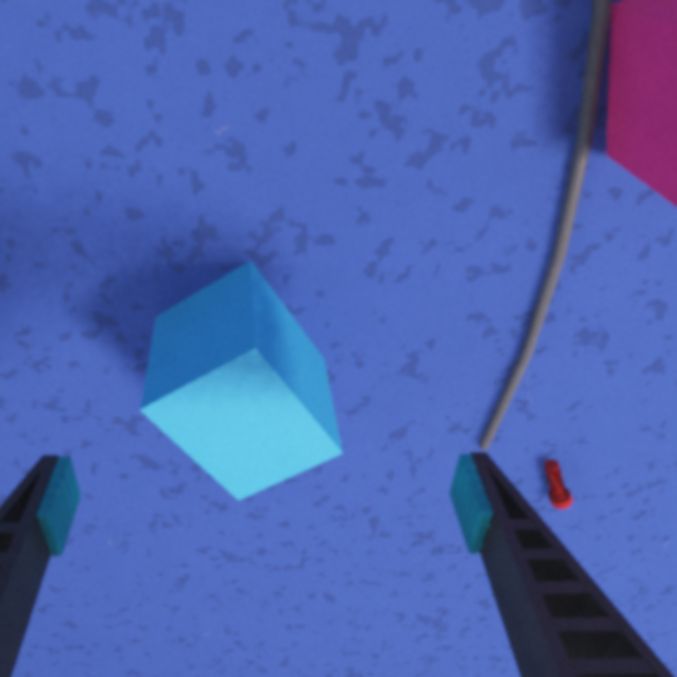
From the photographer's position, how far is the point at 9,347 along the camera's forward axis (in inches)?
6.29

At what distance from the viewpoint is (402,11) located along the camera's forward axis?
0.127 metres

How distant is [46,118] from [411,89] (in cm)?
8.0

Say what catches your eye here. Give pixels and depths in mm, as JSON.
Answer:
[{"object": "block", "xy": [240, 385], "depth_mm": 131}, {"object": "bolt", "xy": [556, 485], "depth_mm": 220}]

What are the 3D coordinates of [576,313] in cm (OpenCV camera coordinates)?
(6.7, -0.7, 18.1)

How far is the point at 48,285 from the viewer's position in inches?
5.92

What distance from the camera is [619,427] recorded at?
214mm

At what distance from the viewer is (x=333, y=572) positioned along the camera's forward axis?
24.7 centimetres

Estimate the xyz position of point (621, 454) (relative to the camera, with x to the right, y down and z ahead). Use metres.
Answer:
(0.099, 0.042, 0.223)

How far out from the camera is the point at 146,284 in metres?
0.155

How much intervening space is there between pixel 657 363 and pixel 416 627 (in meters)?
0.165

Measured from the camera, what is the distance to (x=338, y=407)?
0.191 metres

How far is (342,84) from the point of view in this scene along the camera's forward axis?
0.438ft
